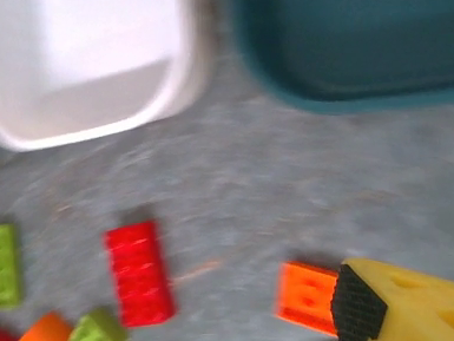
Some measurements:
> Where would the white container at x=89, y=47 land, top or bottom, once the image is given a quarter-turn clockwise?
Top.
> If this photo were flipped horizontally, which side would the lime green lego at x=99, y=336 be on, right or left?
Right.
